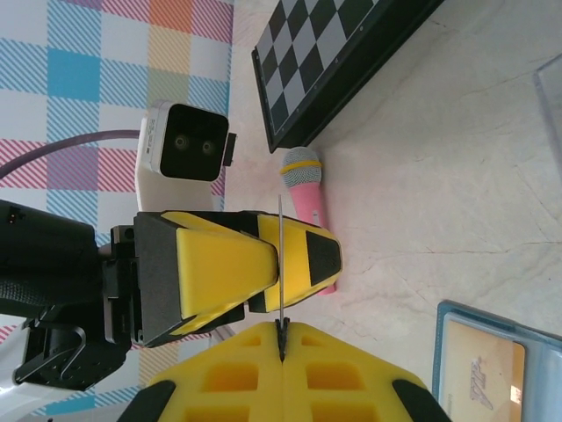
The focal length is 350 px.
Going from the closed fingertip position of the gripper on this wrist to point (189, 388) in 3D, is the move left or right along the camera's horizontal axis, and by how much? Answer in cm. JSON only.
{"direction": "left", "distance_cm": 1.7}

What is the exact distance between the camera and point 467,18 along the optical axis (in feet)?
0.863

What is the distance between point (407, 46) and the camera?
31.5 centimetres

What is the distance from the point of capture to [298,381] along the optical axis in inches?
2.44

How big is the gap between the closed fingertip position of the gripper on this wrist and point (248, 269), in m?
0.043

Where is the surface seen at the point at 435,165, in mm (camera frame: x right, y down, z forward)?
(133, -39, 288)

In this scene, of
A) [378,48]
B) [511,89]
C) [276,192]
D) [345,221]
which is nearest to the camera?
[511,89]

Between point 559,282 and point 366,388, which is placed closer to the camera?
point 366,388

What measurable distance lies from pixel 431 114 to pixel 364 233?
0.133m

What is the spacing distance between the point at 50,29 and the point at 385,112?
646 millimetres

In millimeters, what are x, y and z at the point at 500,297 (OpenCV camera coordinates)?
(157, 60, 240)

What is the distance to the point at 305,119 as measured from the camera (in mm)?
408

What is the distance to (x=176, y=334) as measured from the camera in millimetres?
148

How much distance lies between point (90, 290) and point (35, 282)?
32 mm

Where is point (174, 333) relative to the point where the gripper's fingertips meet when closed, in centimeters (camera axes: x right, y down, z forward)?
(-4.4, 1.6, 5.1)

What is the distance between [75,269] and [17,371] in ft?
0.390

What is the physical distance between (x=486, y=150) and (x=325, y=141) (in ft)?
0.668

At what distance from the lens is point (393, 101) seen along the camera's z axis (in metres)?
0.328

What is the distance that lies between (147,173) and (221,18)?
0.719m

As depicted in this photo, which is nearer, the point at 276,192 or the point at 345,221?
the point at 345,221

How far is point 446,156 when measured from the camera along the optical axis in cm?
27.8

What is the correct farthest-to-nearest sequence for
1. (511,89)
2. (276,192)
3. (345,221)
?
(276,192) > (345,221) > (511,89)

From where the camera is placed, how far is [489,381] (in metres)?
0.236

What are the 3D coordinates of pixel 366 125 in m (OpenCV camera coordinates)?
(0.094, -0.091, 0.362)

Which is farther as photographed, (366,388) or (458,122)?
(458,122)

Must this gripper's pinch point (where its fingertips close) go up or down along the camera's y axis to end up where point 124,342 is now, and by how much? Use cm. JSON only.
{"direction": "down", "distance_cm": 3.1}

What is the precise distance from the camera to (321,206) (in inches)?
16.24
